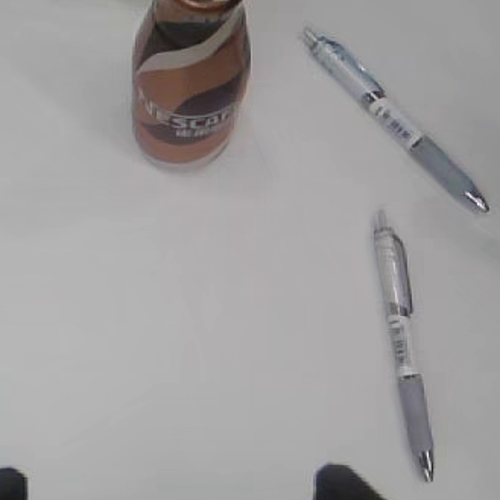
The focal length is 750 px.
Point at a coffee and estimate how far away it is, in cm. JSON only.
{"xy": [192, 75], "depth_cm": 33.5}
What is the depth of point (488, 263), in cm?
42.2
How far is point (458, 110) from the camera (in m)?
0.442
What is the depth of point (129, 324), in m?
0.405
